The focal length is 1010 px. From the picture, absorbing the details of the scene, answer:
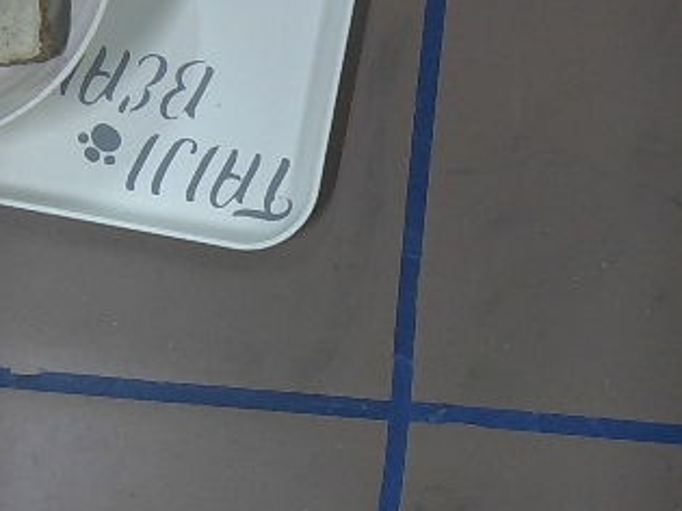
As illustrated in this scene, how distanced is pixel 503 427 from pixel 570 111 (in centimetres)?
15.9

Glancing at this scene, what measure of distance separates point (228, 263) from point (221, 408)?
0.233 feet

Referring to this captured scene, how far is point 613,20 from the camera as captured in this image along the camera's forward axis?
488 mm

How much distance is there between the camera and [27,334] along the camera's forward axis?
49.9cm

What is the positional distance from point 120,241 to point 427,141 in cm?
15.8

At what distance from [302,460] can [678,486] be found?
0.187 metres

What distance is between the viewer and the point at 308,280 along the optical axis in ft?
1.623

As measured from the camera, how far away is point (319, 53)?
490mm

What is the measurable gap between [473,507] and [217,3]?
0.276 metres

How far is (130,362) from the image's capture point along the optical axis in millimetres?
498

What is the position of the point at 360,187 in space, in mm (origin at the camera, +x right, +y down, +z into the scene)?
(10, -33, 493)

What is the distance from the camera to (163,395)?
0.497 m

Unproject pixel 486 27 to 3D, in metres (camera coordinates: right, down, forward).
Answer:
(0.071, -0.112, 0.490)

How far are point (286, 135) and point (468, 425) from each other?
168 mm

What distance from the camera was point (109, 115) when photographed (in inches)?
19.53

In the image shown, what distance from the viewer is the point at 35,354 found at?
0.499 metres

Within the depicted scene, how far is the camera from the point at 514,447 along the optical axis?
0.492m

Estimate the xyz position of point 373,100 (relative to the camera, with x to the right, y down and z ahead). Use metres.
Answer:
(0.016, -0.076, 0.492)
